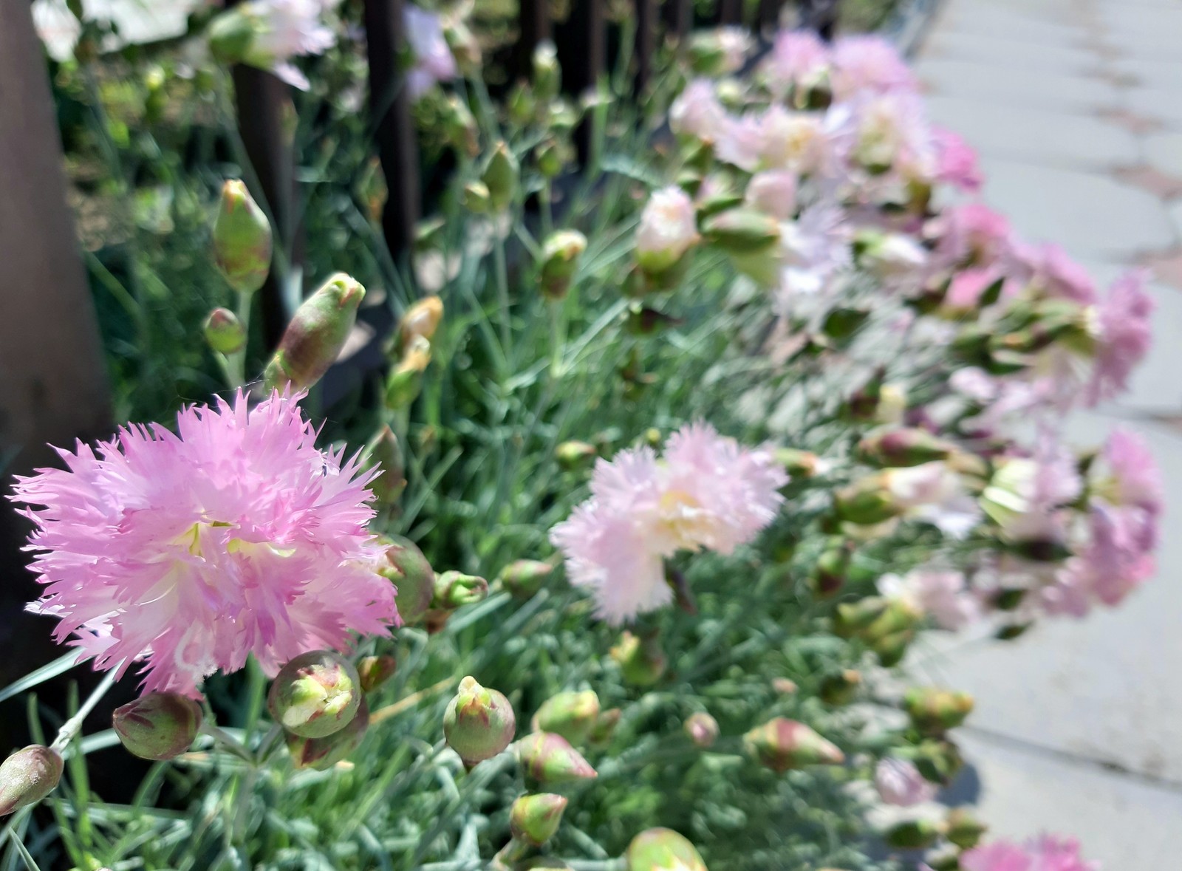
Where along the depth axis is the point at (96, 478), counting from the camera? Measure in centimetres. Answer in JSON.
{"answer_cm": 15.0}
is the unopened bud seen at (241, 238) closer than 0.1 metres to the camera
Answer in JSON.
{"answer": false}
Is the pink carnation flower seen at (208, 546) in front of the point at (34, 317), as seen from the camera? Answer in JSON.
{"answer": true}
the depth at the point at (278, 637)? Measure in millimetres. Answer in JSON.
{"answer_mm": 155}
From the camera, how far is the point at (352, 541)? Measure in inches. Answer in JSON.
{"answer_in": 6.0}
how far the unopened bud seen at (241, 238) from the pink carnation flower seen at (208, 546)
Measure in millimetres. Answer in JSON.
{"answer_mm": 61}
